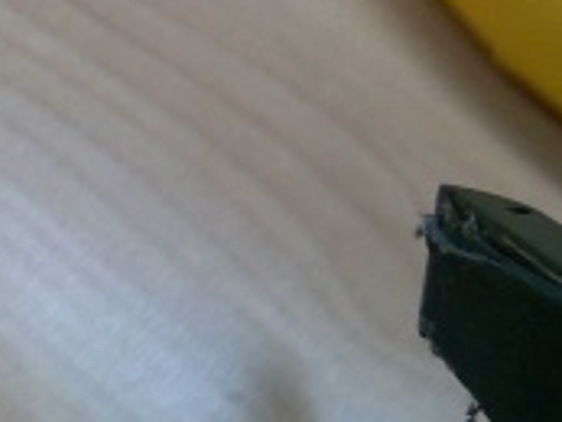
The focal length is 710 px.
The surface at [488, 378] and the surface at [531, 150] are 9.8 cm apart.
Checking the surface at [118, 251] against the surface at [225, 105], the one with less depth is the surface at [118, 251].
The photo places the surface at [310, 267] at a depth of 15.0 cm.
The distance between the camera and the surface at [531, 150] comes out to 17.9 cm.
